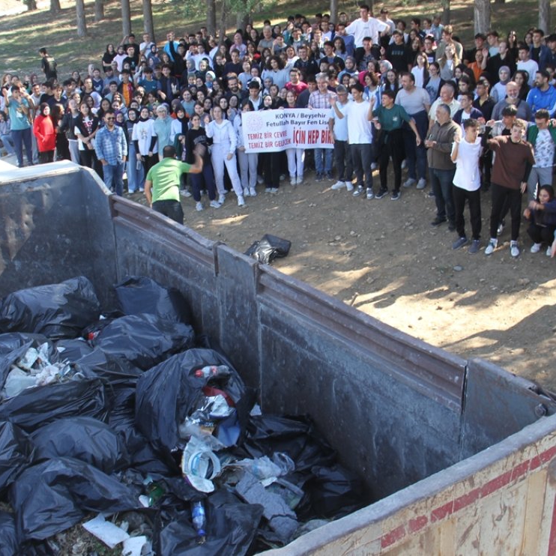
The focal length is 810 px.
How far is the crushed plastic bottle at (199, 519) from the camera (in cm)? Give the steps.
Edge pixels: (197, 501), (199, 543)
Actual size: about 20.8 cm
Apparent size = sqrt((199 - 197)^2 + (543 - 501)^2) = 42 px
Distance from the camera = focal length * actual size / apparent size = 810 * 20.8 / 42 = 401.1 cm
